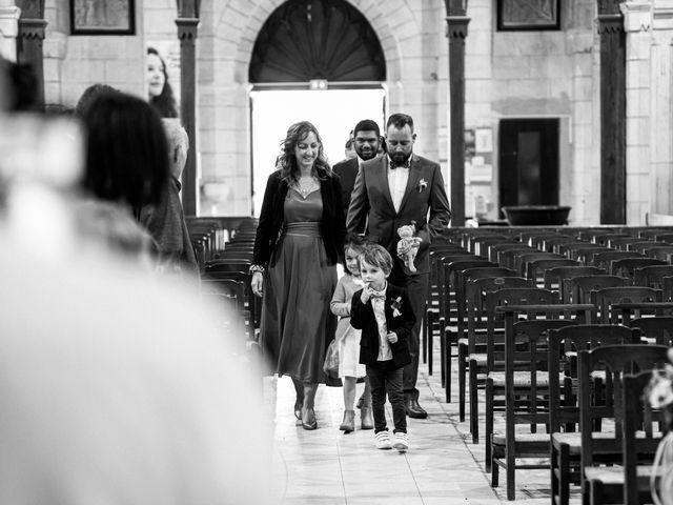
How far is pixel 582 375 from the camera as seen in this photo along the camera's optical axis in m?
4.94

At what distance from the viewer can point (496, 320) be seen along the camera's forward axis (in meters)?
9.77

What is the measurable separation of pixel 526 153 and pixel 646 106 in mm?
3397

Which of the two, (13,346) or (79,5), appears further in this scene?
(79,5)

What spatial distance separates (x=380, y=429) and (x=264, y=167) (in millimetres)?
19613

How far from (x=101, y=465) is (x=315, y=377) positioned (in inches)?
282

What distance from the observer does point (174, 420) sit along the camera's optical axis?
3.81 feet

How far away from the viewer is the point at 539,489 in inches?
264

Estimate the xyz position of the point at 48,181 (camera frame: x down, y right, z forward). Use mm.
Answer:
(-76, -307, 1382)

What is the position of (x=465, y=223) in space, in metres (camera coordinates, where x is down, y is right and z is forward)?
(-0.48, 2.15, 21.62)

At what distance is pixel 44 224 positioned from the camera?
1260mm

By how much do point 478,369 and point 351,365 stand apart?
0.81 metres

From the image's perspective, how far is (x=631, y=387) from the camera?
4340 millimetres

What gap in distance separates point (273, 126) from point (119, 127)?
2533 centimetres

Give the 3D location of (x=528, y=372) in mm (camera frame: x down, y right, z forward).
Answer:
(726, 1156, 7809)

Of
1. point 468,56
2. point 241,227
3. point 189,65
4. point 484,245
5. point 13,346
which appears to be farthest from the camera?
point 468,56

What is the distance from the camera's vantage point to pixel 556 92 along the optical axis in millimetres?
25250

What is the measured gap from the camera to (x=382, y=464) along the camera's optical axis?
732cm

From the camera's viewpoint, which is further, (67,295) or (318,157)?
(318,157)

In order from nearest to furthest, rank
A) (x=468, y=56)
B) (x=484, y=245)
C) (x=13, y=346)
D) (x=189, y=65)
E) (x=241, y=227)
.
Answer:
(x=13, y=346) < (x=484, y=245) < (x=241, y=227) < (x=189, y=65) < (x=468, y=56)

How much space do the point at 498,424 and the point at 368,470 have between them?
1640 mm

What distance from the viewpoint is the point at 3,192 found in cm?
147

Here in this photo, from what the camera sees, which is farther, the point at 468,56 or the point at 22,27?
the point at 468,56
